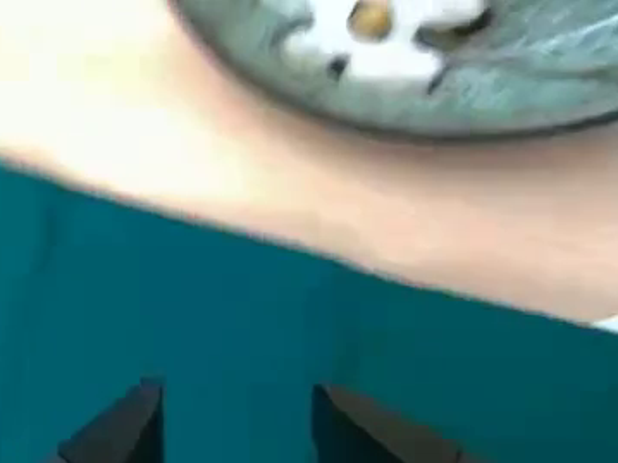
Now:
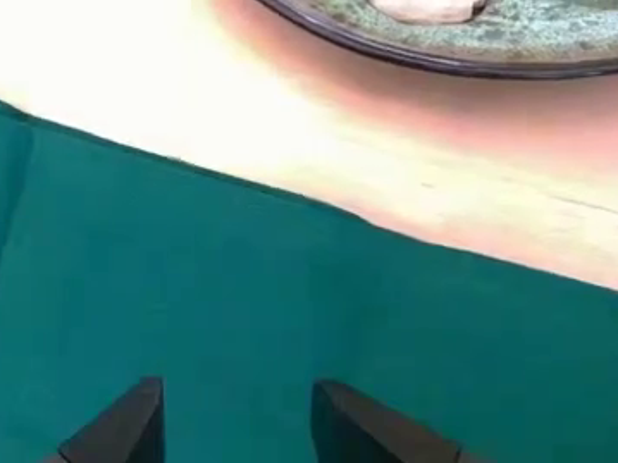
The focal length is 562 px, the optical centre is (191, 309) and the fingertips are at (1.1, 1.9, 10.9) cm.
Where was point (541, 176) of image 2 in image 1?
[510, 222]
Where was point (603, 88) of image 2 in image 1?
[560, 143]
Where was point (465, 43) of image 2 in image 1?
[423, 114]
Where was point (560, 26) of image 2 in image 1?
[503, 98]
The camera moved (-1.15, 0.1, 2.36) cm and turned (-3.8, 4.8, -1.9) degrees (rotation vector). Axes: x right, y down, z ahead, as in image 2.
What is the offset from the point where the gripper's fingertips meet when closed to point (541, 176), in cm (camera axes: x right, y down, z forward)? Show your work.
Same point in image 1: (510, 222)
Lens distortion: small
Without the rotation = (510, 222) rotated by (3.8, -4.8, 1.9) degrees = (457, 198)
Parallax in x = 457 − 541 = -84 px
Pixels from centre = 457 − 191 = 266 px
Depth = (focal length × move right − pixels from centre × move ahead) ÷ parallax = (562 × (-1.15) − 266 × 2.36) ÷ (-84) = (-646.3 − 627.76) ÷ (-84) = -1274.06 ÷ (-84) = 15.2 cm
Right of the camera = (x − centre x) × depth ÷ focal length = (541 − 191) × 15.2 ÷ 562 = 9.5 cm
Down from the camera = (y − centre y) × depth ÷ focal length = (176 − 309) × 15.2 ÷ 562 = -3.6 cm
Offset = (right, down, depth) − fingertips = (9.5, -3.6, 15.2) − (1.1, 1.9, 10.9) = (8.4, -5.5, 4.3) cm
Between the fingers? no
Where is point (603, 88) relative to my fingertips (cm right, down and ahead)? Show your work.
Same point in image 1: (560, 143)
Lens distortion: small
Without the rotation = (560, 143) rotated by (3.8, -4.8, 1.9) degrees = (508, 122)
Parallax in x = 508 − 603 = -95 px
Pixels from centre = 508 − 191 = 317 px
Depth = (focal length × move right − pixels from centre × move ahead) ÷ parallax = (562 × (-1.15) − 317 × 2.36) ÷ (-95) = (-646.3 − 748.12) ÷ (-95) = -1394.42 ÷ (-95) = 14.7 cm
Right of the camera ≈ 11.0 cm
Down from the camera ≈ -5.8 cm
Offset = (right, down, depth) − fingertips = (11.0, -5.8, 14.7) − (1.1, 1.9, 10.9) = (9.9, -7.7, 3.8) cm
Between the fingers? no
